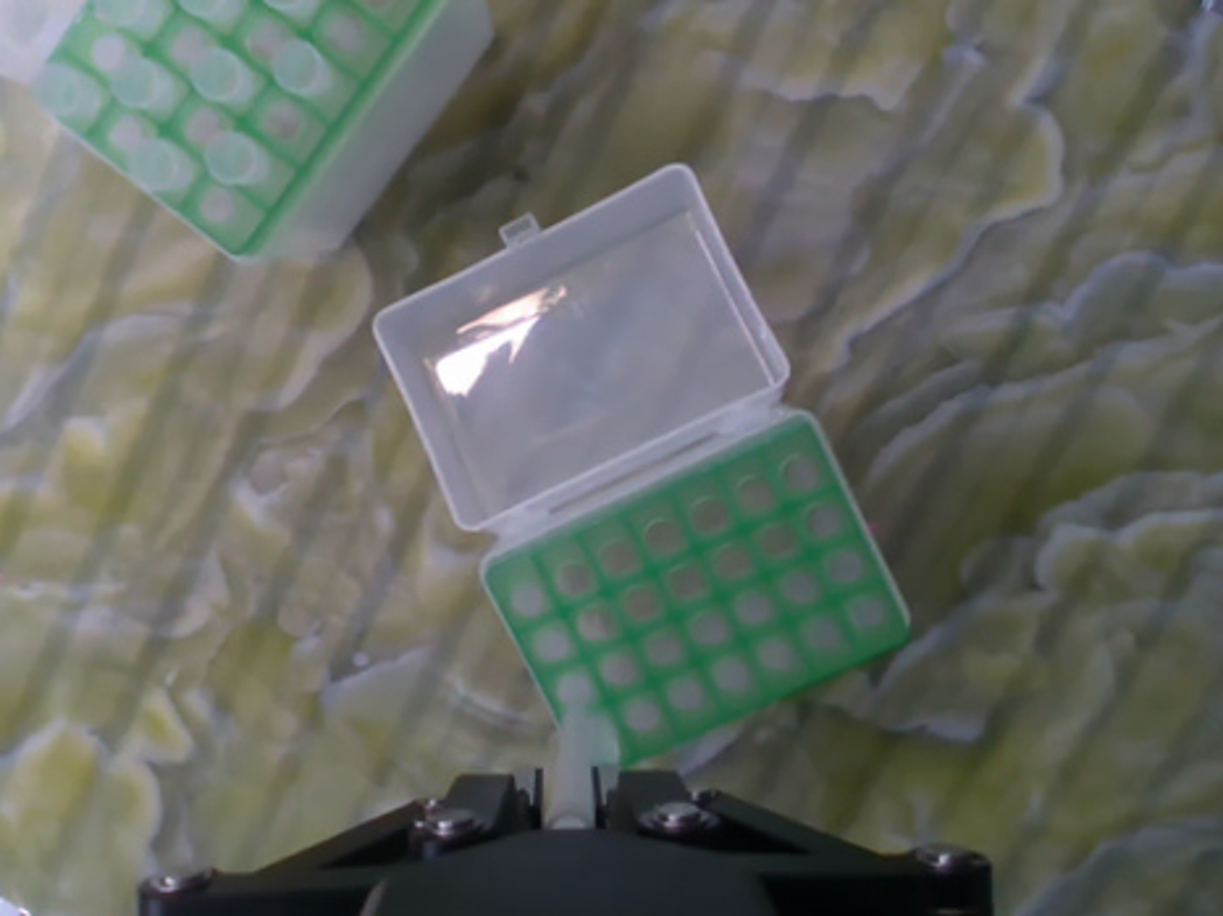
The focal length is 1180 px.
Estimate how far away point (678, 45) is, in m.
0.495
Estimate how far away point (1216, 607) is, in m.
0.530
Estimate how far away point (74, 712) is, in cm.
55.1
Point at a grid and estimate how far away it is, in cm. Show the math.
Position in the image: (704, 599)
Edge pixels: (537, 679), (861, 523)
Size in pixels = sqrt((861 - 537)^2 + (679 - 523)^2) = 360 px
Actual size ≈ 12.1 cm
Distance = focal length * actual size / size in pixels = 1180 * 12.1 / 360 = 39.7 cm
